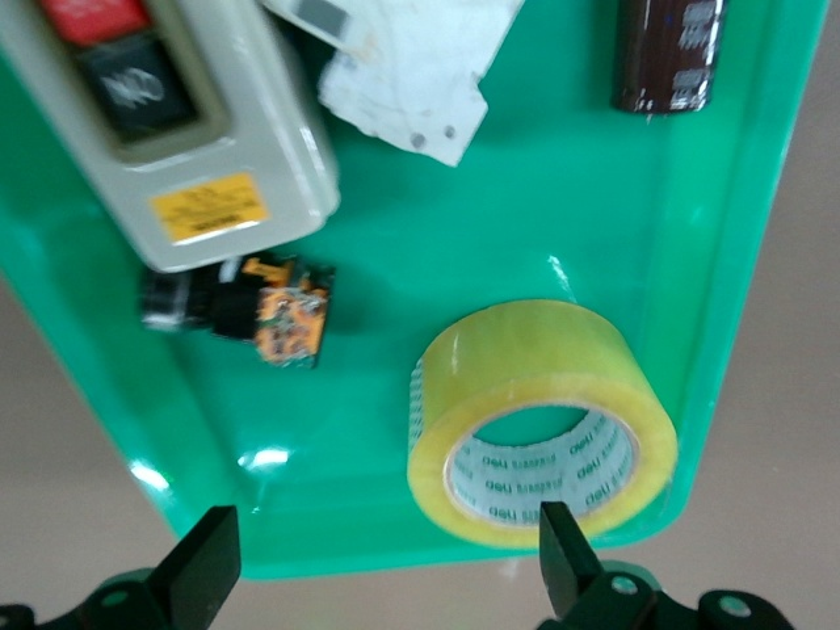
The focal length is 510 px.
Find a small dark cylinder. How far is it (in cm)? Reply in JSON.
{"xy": [670, 54], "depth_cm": 14.0}
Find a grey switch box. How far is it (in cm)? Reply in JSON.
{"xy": [172, 131], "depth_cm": 12.8}
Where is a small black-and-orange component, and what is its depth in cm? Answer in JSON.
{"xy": [256, 309], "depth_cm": 18.7}
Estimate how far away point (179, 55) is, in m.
0.12
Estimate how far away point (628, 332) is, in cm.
22.8
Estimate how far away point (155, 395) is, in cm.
22.3
